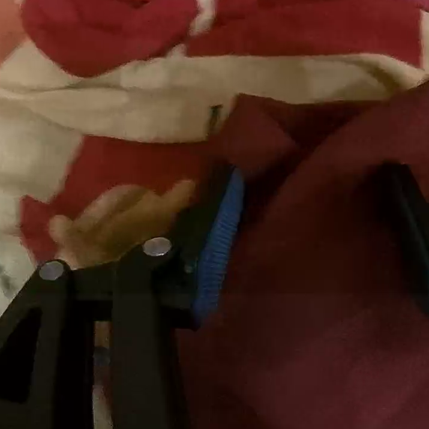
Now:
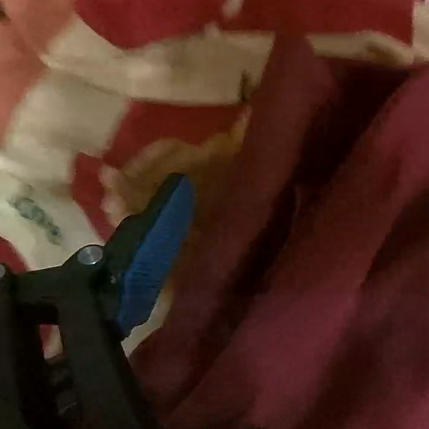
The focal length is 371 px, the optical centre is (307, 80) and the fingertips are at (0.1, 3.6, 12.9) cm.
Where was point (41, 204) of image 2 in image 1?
out of view
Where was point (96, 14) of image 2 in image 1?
[46, 33]
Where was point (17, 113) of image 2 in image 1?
out of view
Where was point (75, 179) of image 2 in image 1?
[24, 228]
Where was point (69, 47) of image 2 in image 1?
[18, 71]
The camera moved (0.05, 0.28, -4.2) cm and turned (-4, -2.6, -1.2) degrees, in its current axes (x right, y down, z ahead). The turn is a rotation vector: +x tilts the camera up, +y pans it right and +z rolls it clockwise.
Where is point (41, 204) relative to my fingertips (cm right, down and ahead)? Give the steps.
Match in image 1: out of view, so can't triangulate
Depth: about 21.2 cm
Right of the camera: about -19.8 cm
Down from the camera: about 9.3 cm
Offset = (right, down, depth) - fingertips = (-19.8, 9.3, 21.2) - (0.1, 3.6, 12.9) = (-19.9, 5.7, 8.3) cm
Between the fingers? no
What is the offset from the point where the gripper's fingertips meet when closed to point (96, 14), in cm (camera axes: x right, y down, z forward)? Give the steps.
Match in image 1: (46, 33)
Lens distortion: too large to triangulate
Depth: about 22.8 cm
Right of the camera: about -14.9 cm
Down from the camera: about -4.6 cm
Offset = (right, down, depth) - fingertips = (-14.9, -4.6, 22.8) - (0.1, 3.6, 12.9) = (-15.0, -8.2, 9.9) cm
Between the fingers? no
